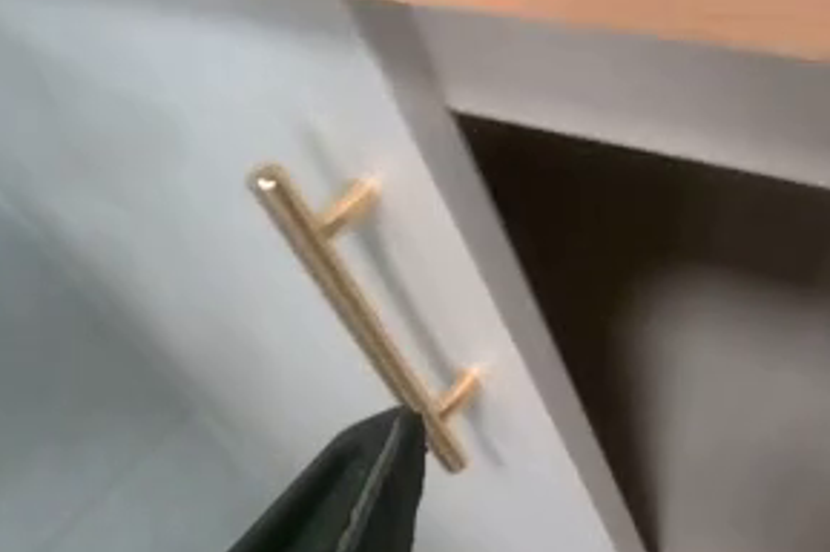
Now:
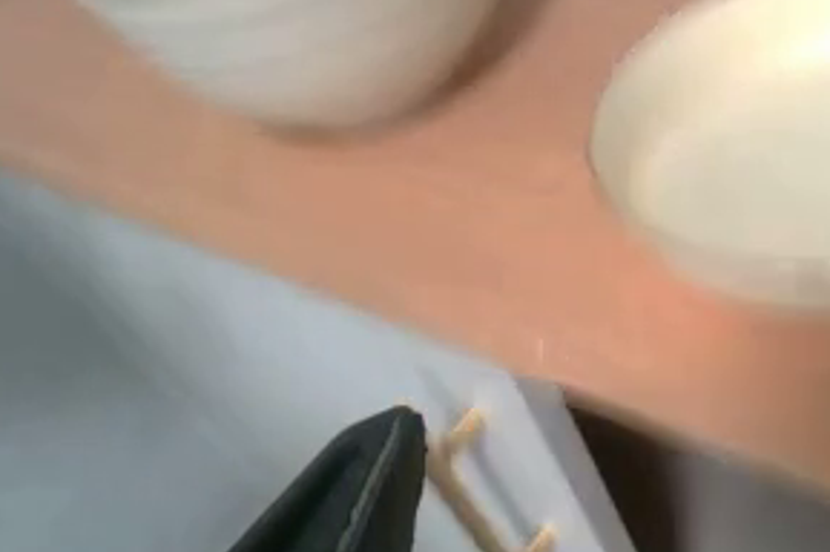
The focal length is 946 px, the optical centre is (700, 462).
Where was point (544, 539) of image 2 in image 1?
[469, 385]
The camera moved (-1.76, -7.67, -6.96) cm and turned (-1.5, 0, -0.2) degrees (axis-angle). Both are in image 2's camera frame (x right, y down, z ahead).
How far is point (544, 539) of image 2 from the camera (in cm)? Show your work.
In image 1: (469, 385)
Lens distortion: small
With the camera's turn undone = (469, 385) rotated by (1.5, 0, 0.2) degrees = (469, 359)
Parallax in y = 359 − 539 = -180 px
Pixels from centre = 359 − 462 = -103 px
Depth = (focal length × move down − pixels from centre × move ahead) ÷ parallax = (946 × (-7.67) − (-103) × (-6.96)) ÷ (-180) = (-7255.82 − 716.88) ÷ (-180) = -7972.7 ÷ (-180) = 44.3 cm
